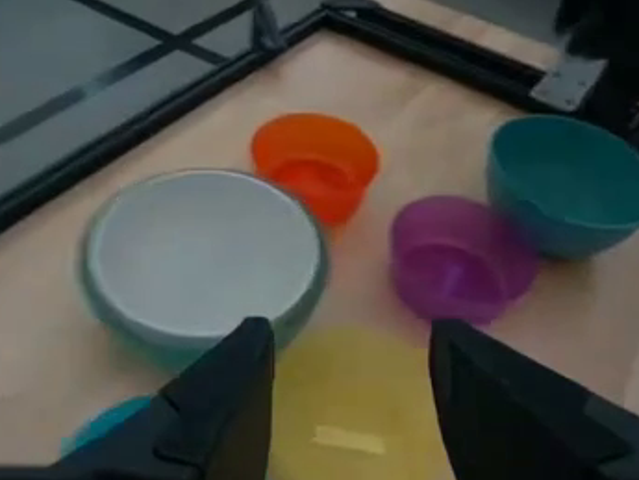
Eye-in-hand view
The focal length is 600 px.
the point at 165,50 vs the point at 613,393 depth delta (centimeters) ... 172.8
the point at 45,419 minus the point at 252,397 depth (centimeters) ... 30.5
estimated depth of the point at 254,403 (centimeters) ... 8.2
